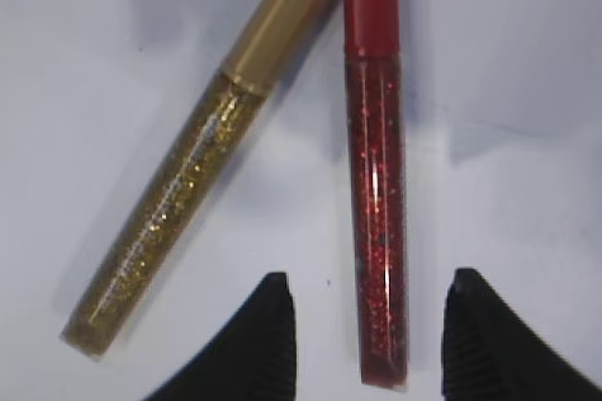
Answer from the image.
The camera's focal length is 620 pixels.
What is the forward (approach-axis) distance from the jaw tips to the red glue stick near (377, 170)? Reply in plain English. In the pointing direction, the distance still to close between the jaws and the red glue stick near (377, 170) is 1.7in.
